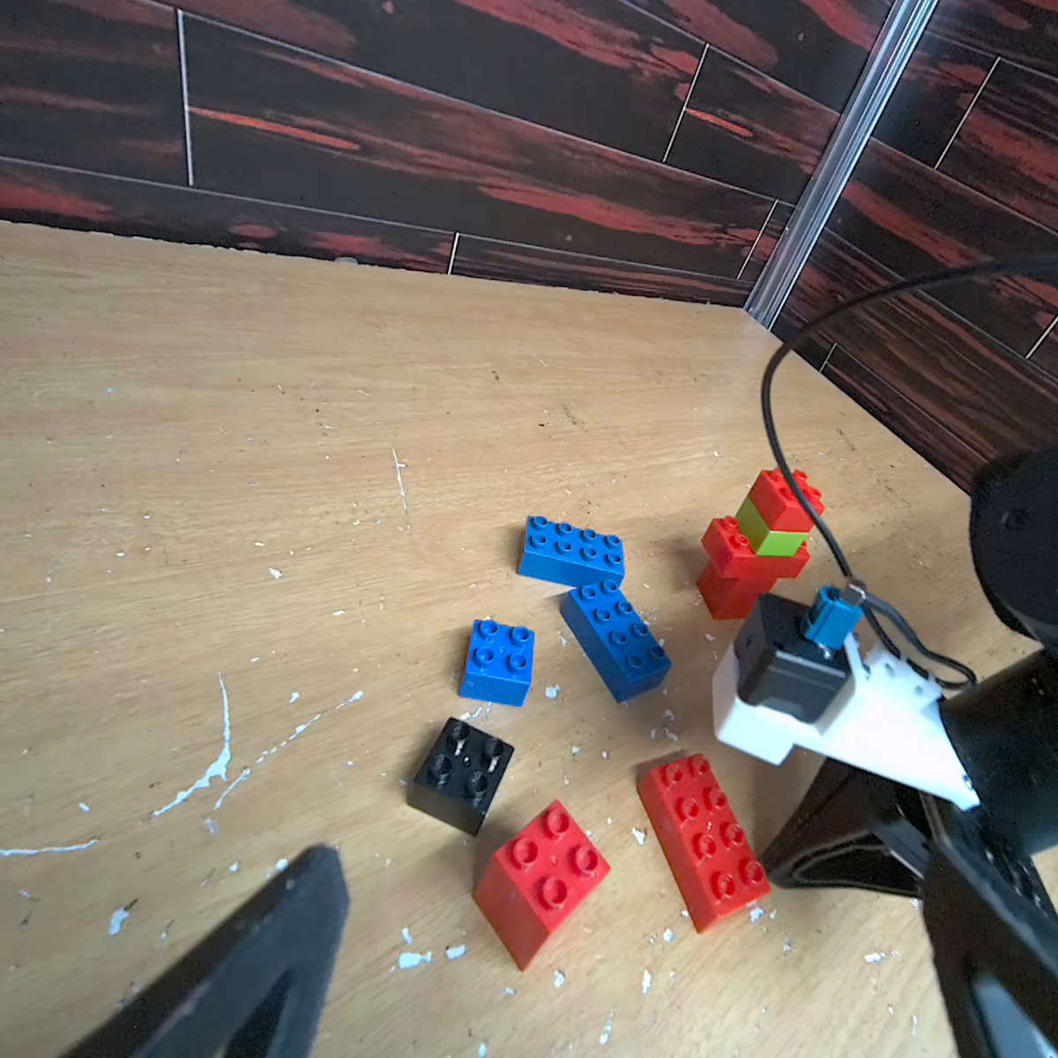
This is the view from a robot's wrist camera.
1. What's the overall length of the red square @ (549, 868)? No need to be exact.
2 in
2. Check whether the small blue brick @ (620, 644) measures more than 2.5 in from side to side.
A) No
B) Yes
A)
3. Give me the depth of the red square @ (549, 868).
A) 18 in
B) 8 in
B)
